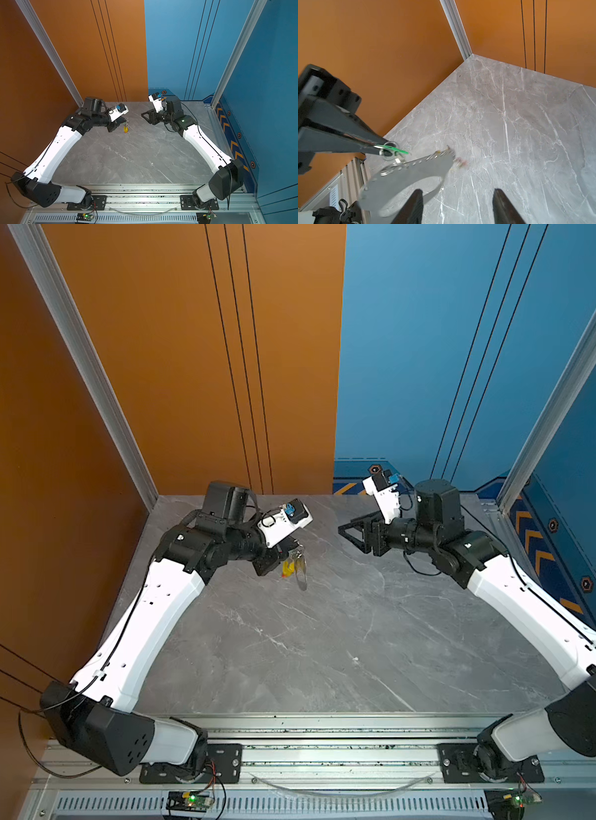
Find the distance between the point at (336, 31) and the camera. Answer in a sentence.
The depth at the point at (336, 31) is 20.4 in.
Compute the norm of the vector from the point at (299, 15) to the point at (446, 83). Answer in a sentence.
The point at (299, 15) and the point at (446, 83) sit about 20.8 in from each other.
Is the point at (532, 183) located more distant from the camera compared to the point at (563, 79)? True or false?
false
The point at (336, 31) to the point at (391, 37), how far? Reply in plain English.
Straight-line distance, the point at (336, 31) to the point at (391, 37): 6.8 in.
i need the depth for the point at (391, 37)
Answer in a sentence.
The point at (391, 37) is at a depth of 24.0 in.
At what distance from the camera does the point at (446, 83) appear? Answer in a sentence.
The z-distance from the camera to the point at (446, 83) is 29.5 in.
